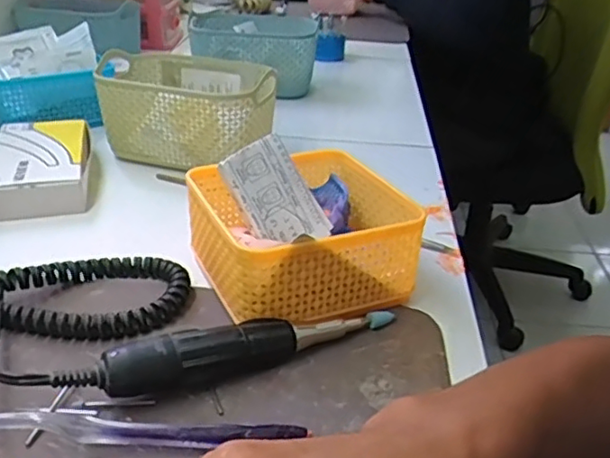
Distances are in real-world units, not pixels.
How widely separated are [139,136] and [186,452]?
1.172ft

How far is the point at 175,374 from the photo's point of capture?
31.7 centimetres

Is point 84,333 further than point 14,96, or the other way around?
point 14,96

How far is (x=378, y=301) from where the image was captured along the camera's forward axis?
39.9 cm

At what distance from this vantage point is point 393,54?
105.1 centimetres

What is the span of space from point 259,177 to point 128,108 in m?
0.221

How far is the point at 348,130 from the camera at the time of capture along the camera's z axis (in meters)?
0.787

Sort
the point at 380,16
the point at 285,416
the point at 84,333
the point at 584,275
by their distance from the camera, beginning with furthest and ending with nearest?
the point at 584,275 → the point at 380,16 → the point at 84,333 → the point at 285,416

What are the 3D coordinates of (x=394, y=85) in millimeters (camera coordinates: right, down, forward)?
(130, -209, 888)

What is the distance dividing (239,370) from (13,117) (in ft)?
1.448

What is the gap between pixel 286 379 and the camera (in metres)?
0.347

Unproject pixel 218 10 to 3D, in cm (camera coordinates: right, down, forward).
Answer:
(-17.6, -44.5, 124.0)

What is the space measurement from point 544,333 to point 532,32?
80.8 centimetres

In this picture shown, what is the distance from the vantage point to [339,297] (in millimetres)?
384

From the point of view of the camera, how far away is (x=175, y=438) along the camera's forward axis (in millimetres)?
298

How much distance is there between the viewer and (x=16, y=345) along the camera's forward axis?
0.362 m

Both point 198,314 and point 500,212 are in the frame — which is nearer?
point 198,314

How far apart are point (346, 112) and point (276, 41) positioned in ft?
0.447

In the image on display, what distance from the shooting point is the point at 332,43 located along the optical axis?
990 millimetres

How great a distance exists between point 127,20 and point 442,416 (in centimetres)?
80.7

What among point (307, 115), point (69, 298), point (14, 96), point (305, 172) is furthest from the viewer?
point (307, 115)

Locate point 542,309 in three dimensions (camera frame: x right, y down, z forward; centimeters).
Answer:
(65.9, 22.3, 168.6)
